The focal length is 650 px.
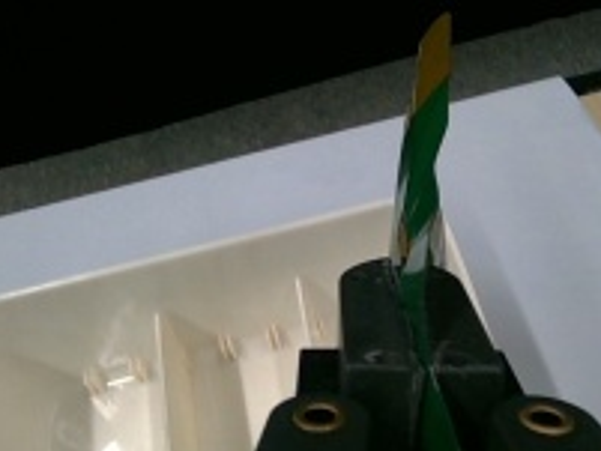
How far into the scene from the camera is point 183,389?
310 mm

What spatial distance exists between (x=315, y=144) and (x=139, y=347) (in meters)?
0.191

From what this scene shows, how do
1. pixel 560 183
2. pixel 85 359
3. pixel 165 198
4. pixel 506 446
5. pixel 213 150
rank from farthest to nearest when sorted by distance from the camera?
pixel 213 150 → pixel 165 198 → pixel 560 183 → pixel 85 359 → pixel 506 446

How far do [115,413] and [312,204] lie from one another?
0.175 metres

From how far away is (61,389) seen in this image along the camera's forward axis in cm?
34.9

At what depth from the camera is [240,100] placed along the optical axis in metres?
1.296

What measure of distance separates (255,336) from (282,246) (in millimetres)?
76

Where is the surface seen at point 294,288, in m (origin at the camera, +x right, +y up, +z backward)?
(-0.003, -0.032, -0.331)

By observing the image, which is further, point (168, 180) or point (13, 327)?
point (168, 180)

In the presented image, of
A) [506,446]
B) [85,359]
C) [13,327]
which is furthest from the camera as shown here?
[85,359]

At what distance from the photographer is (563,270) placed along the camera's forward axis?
0.372 m

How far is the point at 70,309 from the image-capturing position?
0.307m

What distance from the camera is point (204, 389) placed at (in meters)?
0.330

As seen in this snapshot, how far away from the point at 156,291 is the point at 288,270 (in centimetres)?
6.3

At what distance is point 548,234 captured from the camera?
15.31 inches

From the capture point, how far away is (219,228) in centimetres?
42.2

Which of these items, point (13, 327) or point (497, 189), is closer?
point (13, 327)

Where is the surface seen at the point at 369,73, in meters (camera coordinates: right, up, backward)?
(0.152, 0.333, -1.442)

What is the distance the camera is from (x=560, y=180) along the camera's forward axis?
0.411 meters

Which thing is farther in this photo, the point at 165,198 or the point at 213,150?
the point at 213,150

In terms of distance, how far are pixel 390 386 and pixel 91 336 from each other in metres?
0.278

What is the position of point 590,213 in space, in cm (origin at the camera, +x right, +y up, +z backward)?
(17.9, 0.7, -39.4)

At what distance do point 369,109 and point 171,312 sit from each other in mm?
1102
